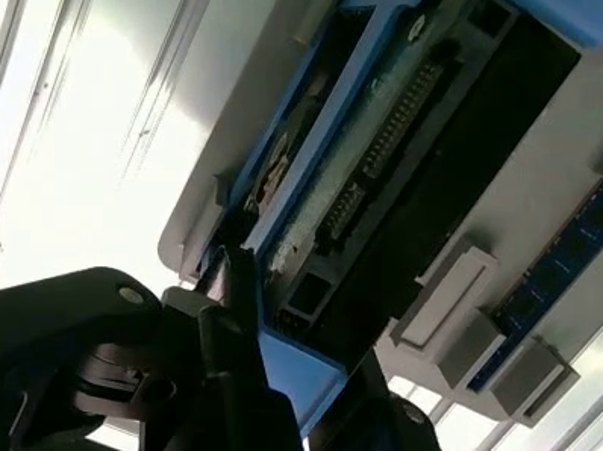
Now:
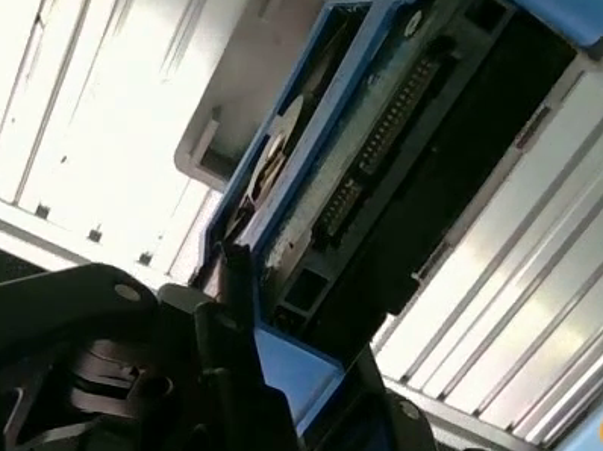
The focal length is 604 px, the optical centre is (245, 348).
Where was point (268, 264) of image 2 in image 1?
moved
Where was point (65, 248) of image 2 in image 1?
hidden
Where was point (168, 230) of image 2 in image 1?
hidden
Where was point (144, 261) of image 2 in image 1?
hidden
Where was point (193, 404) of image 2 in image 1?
on the gripper
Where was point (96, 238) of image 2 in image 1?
hidden
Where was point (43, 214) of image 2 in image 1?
out of view
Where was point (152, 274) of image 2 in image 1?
hidden
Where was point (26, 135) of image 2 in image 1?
out of view
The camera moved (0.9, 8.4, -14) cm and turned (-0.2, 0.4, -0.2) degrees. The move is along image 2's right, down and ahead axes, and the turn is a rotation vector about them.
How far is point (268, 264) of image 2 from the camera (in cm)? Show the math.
Match in image 1: it moved, so can't triangulate
Depth ≈ 13.2 cm
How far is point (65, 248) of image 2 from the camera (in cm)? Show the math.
Match in image 1: hidden, so can't triangulate
Depth ≈ 44.5 cm
